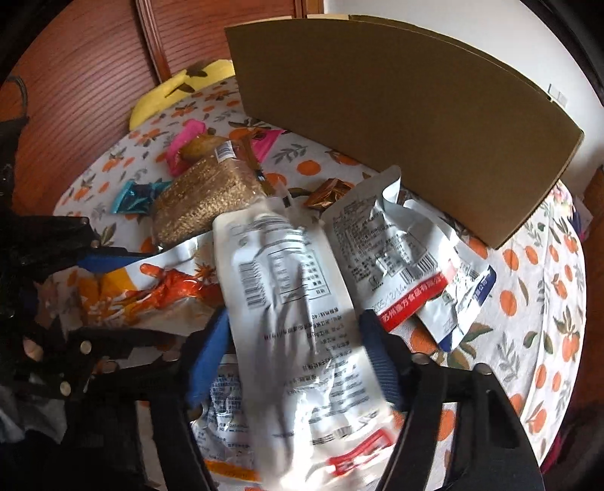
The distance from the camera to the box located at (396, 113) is 12.4 cm.
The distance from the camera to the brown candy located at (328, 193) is 16.6 cm.
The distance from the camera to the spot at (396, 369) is 6.8 cm.
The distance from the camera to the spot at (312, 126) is 19.2 cm.
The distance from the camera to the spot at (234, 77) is 35.8 cm.
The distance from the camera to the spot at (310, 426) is 8.0 cm.
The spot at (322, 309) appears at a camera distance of 10.3 cm.
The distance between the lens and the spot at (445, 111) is 9.7 cm.
